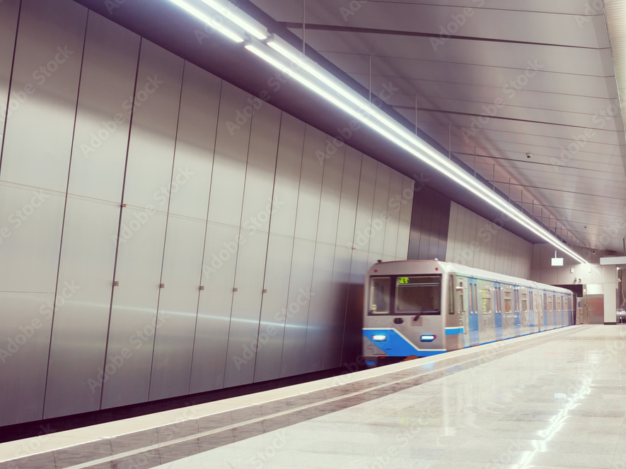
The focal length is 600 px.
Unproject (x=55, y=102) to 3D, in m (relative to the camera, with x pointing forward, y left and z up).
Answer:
(8.29, 3.55, 1.83)

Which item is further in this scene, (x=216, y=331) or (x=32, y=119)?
(x=216, y=331)

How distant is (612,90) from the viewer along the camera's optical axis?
9.36m

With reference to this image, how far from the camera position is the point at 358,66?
10.6 metres

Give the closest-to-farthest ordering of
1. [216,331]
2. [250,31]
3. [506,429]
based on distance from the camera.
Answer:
[506,429] → [250,31] → [216,331]

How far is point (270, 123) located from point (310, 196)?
7.84ft

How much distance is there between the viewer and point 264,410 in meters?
5.66

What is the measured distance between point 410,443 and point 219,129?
8391mm

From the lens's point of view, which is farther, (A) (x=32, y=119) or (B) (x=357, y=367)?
(B) (x=357, y=367)

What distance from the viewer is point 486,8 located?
7269mm

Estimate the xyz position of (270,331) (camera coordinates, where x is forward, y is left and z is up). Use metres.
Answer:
(13.49, 0.95, -2.18)

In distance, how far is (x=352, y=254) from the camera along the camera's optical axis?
17.2 meters

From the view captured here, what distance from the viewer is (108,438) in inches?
169

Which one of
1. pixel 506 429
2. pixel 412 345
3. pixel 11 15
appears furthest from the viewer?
pixel 412 345

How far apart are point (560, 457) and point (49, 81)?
760cm

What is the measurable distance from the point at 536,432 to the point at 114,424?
3321mm

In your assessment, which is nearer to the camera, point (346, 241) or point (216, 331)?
point (216, 331)

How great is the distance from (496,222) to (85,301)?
25.5m

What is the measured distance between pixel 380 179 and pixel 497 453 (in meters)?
14.7

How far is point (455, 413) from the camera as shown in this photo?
221 inches

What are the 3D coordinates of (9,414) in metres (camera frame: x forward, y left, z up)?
(7.66, 3.87, -2.31)

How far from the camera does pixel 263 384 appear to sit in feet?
44.1

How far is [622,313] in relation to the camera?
4376cm
